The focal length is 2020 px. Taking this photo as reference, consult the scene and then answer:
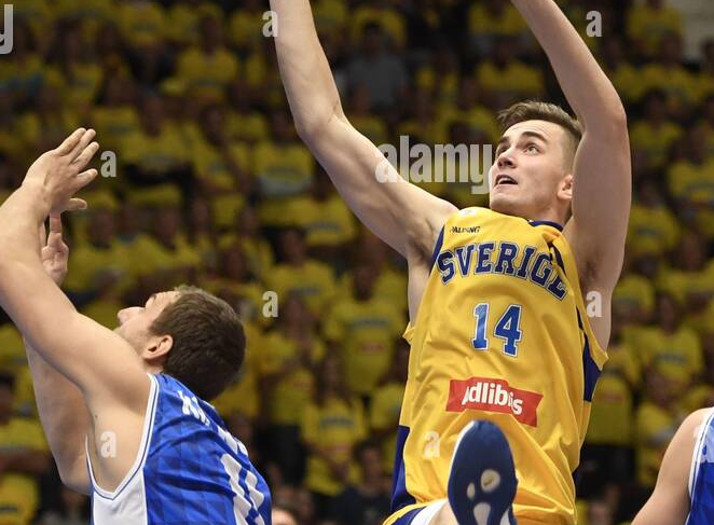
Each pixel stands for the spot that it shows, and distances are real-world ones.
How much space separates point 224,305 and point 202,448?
51cm

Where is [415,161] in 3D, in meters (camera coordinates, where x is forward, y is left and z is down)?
(10.89, -0.32, -0.55)

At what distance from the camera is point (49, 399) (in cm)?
484

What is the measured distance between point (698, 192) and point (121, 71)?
346cm

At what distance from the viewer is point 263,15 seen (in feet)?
38.6

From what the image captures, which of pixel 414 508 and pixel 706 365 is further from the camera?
pixel 706 365

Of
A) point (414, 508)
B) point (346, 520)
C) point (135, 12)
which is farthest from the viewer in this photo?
point (135, 12)

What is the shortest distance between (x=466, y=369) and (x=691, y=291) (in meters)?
6.69

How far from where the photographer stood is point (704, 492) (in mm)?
4238

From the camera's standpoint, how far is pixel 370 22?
11.9m

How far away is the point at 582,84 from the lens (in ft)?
15.3

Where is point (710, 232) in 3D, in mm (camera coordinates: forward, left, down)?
(11773, -2075, -177)

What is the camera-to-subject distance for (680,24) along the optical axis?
1331 cm

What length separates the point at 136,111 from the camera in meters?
11.0

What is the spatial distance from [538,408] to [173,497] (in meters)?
0.97

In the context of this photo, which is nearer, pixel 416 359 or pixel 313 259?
pixel 416 359

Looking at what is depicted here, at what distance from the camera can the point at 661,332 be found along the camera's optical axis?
35.9 ft

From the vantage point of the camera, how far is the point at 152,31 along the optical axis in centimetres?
1155

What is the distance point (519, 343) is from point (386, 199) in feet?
1.89

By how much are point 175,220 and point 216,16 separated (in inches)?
68.6

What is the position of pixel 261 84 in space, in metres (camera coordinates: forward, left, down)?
(11.60, 0.55, -1.02)

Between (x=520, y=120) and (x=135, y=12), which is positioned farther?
(x=135, y=12)

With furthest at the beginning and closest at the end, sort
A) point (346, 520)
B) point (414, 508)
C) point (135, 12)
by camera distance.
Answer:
point (135, 12)
point (346, 520)
point (414, 508)
